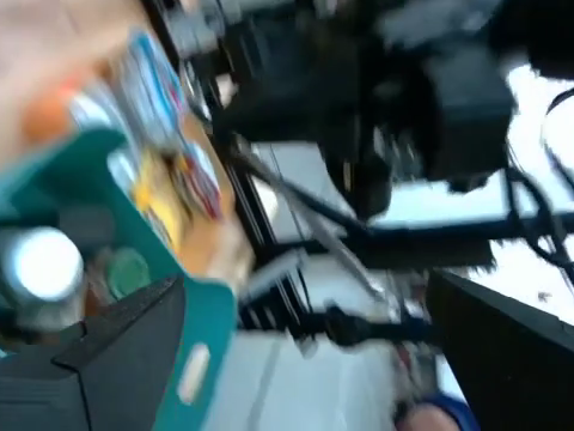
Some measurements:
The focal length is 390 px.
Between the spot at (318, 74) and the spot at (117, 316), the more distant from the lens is the spot at (318, 74).
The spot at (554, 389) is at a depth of 0.066 m.
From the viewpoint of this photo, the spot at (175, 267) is 0.432 m away.
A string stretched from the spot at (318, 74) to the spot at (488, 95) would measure 0.079 m.
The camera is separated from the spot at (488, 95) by 0.176 m.
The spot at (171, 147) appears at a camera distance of 0.450 m.
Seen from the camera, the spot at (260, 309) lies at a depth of 0.865 m.
